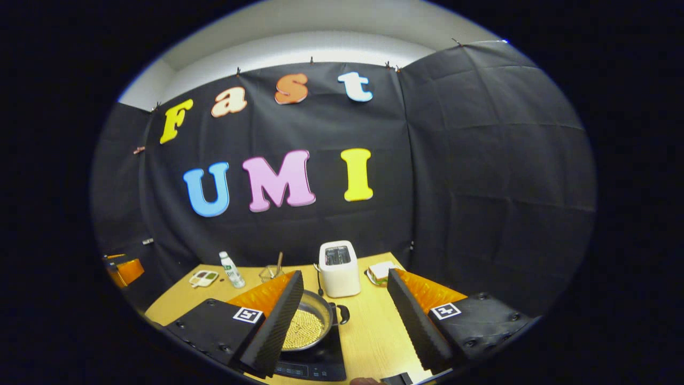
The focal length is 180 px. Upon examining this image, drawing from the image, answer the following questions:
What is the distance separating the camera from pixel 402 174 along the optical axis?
3.288 feet

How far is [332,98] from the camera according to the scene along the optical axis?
2.825 ft

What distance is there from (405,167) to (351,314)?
36.57 inches

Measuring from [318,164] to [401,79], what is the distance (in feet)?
3.269

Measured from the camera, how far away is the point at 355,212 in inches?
37.44

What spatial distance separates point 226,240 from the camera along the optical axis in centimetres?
78.7

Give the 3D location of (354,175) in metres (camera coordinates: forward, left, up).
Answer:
(0.926, -0.063, 0.134)

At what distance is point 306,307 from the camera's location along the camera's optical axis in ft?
1.311

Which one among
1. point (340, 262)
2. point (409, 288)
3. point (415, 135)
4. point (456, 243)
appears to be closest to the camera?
point (409, 288)

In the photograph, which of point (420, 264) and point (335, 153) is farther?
point (420, 264)

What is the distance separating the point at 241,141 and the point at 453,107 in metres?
1.172

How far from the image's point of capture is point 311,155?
86.1 cm

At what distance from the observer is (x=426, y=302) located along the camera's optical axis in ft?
0.254

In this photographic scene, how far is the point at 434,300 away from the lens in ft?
0.254

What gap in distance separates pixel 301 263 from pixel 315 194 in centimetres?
46.1

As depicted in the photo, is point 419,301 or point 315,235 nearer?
point 419,301

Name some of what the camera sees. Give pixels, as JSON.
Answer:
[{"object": "cooktop", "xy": [315, 366]}, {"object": "pot", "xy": [307, 326]}]

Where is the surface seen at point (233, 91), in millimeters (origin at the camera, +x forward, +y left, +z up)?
(691, 672, 737)
